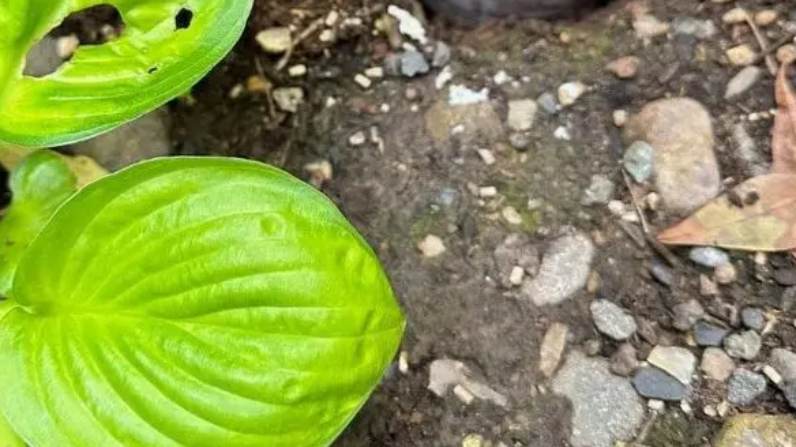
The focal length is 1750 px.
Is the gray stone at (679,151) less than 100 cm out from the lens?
yes
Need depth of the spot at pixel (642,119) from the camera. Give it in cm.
52.4 cm
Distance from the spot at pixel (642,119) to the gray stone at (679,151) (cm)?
1.6 cm
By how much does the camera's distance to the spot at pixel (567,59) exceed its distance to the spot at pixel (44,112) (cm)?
10.1 cm
